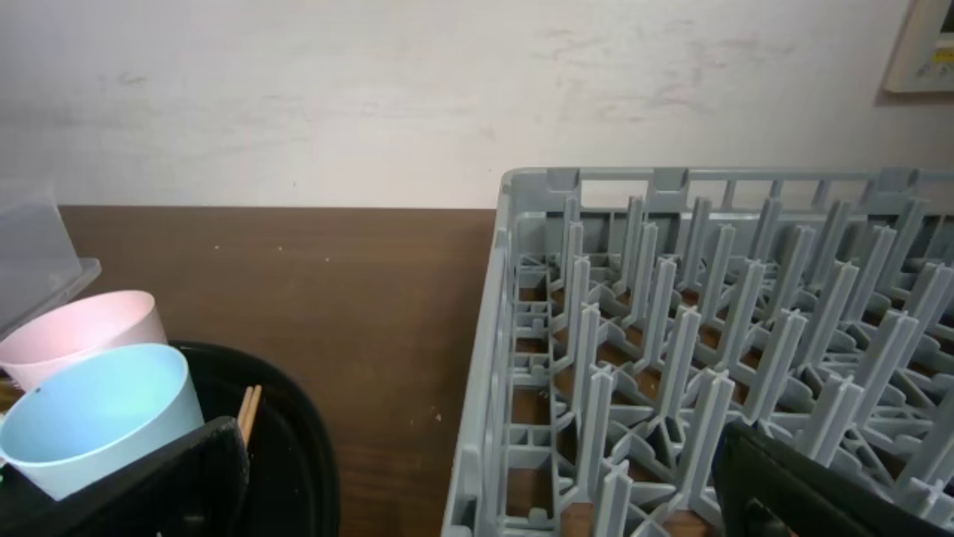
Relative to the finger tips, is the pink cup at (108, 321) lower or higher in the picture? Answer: higher
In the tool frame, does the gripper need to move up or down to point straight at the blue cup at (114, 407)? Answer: down
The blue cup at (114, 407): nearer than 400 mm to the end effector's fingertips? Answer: yes
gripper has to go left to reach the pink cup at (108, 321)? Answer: yes
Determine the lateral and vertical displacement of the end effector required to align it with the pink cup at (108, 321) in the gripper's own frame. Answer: left: 232 mm / down: 86 mm
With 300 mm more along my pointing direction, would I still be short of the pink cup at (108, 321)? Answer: no
